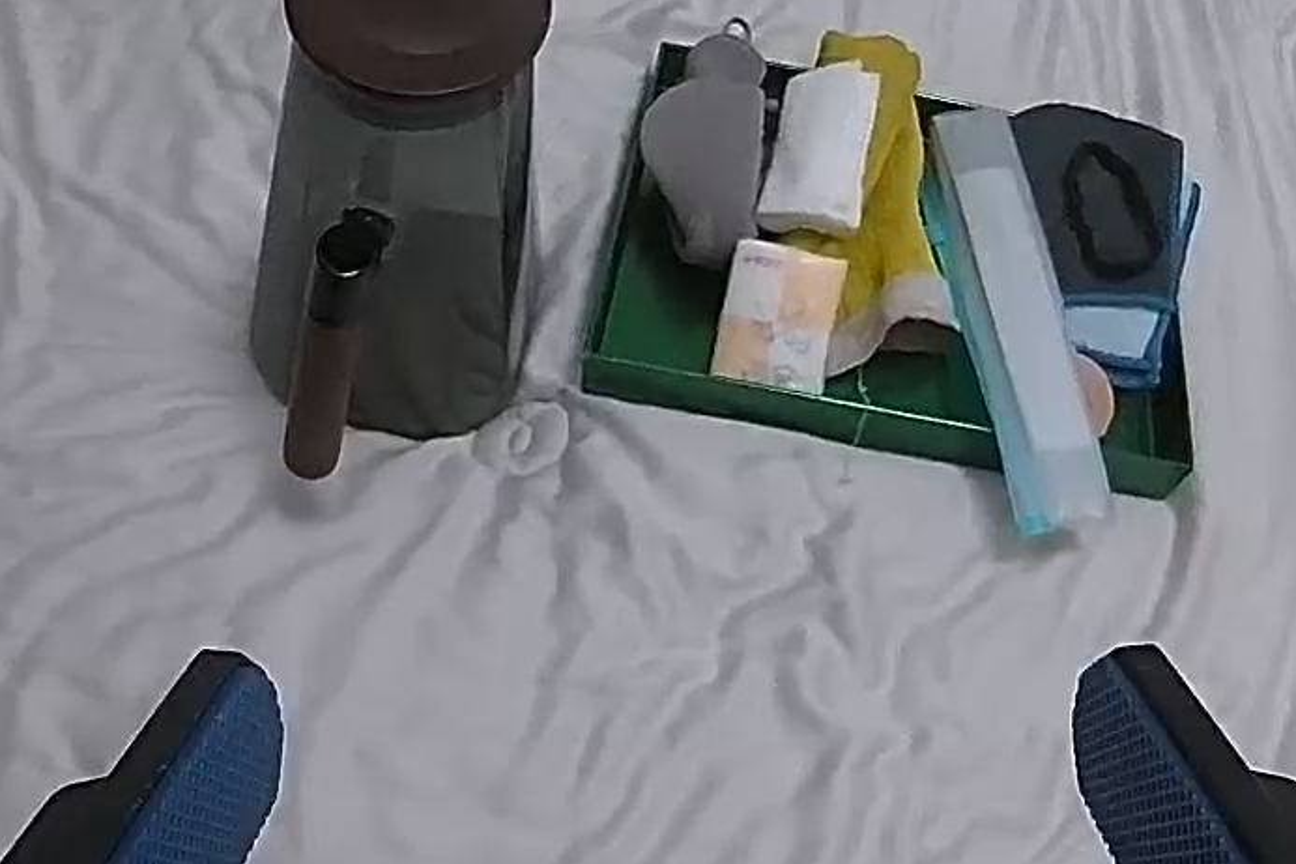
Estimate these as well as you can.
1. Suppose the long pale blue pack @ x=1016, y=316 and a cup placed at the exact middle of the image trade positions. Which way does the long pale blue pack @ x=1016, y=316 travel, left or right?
left
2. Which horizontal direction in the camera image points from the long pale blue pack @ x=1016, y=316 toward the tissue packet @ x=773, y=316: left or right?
left
